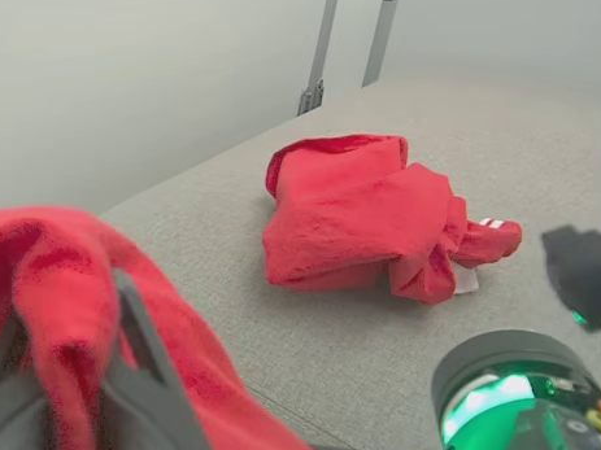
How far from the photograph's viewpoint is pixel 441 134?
0.885 meters

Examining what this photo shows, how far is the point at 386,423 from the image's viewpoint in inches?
17.11

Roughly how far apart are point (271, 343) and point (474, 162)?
0.417 metres

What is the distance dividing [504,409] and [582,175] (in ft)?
2.241

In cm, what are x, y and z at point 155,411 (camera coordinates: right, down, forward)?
(-1.6, 2.2, 7.1)

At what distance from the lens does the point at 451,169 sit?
782 millimetres

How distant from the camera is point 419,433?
1.416 ft

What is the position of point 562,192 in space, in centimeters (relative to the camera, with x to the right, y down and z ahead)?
(26.0, -3.3, 76.4)

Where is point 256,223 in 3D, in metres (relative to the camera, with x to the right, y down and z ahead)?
(-0.040, -0.002, 0.607)

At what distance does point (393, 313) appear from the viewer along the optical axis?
0.514 meters

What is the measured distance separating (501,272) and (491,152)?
0.284 metres

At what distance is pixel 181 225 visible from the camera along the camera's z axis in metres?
0.599

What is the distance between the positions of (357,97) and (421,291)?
22.88 inches

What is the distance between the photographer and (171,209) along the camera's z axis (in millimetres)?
633

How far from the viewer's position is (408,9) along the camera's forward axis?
1.460 m

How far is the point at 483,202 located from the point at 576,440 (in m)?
0.576

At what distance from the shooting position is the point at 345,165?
1.832 feet
